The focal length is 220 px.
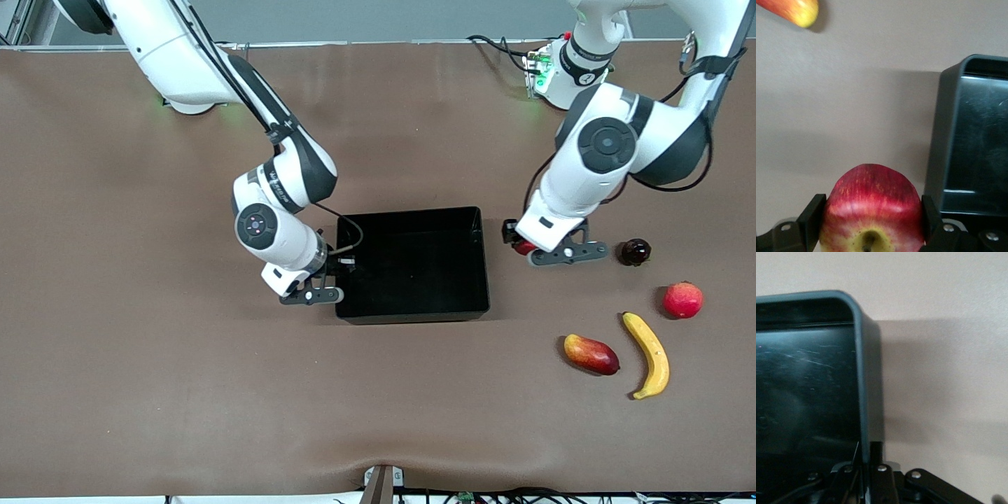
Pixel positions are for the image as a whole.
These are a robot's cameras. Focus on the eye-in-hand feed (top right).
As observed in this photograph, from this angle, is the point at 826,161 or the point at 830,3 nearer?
the point at 830,3

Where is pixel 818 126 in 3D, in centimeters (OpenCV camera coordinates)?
(-10.5, 0.1, 37.0)

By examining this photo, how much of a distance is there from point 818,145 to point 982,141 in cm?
26.8

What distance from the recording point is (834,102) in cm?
36.1

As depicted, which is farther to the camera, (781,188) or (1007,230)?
(781,188)

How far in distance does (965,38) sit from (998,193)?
25.6 centimetres

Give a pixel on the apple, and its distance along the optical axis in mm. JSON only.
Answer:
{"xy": [871, 213], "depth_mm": 124}

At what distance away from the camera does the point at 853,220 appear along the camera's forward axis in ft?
0.40

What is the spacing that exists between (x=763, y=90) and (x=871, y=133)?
7.50 inches

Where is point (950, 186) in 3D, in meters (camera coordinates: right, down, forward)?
(0.114, 0.102, 0.370)

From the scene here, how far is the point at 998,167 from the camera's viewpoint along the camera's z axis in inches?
14.07

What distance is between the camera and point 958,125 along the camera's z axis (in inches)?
13.81

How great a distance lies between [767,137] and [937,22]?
33.0 centimetres

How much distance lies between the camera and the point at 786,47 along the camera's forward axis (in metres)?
0.35

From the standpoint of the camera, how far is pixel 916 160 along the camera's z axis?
368 millimetres

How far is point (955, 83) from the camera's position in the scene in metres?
0.24

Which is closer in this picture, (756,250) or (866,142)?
(756,250)

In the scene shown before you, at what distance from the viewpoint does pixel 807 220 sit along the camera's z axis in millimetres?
122
